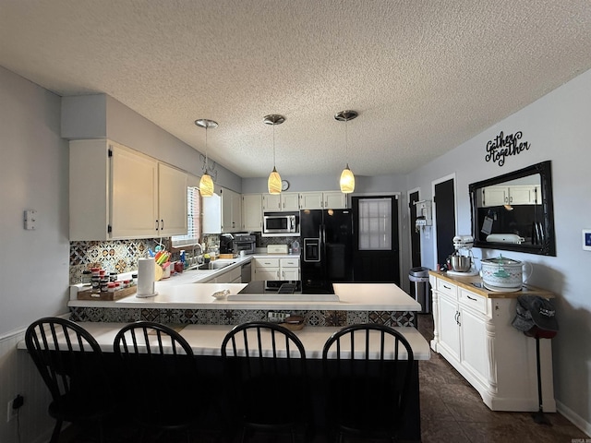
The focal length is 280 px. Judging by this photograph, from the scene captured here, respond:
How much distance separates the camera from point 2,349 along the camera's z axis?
1.69 metres

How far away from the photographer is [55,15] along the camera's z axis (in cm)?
131

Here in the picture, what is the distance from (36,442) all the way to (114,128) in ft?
7.22

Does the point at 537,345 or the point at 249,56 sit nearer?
the point at 249,56

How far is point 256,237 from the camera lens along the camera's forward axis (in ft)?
18.2

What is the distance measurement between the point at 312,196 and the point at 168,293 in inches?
137

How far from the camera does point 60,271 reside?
2045 millimetres

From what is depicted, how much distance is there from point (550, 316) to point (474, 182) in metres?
1.63

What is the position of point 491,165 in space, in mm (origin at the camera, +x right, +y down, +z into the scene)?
(1981, -564, 2820)

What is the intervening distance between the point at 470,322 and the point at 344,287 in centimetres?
112

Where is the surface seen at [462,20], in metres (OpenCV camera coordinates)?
(0.82, -0.99, 1.38)

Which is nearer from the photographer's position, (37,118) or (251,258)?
(37,118)

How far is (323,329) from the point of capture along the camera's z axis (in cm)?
187

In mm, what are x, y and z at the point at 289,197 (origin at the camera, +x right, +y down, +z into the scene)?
(-114, -449, 5324)

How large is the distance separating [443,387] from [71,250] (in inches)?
129

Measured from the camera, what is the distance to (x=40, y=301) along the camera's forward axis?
6.22 feet

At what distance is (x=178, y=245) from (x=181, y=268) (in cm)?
42

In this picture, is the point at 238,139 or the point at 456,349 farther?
the point at 238,139

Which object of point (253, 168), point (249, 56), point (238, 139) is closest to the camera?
point (249, 56)

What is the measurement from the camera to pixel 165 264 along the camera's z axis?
2957 millimetres

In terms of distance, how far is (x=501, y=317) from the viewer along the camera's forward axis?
2.11 metres

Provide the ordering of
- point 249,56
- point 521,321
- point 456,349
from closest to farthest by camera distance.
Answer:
1. point 249,56
2. point 521,321
3. point 456,349

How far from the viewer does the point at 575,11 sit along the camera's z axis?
132cm
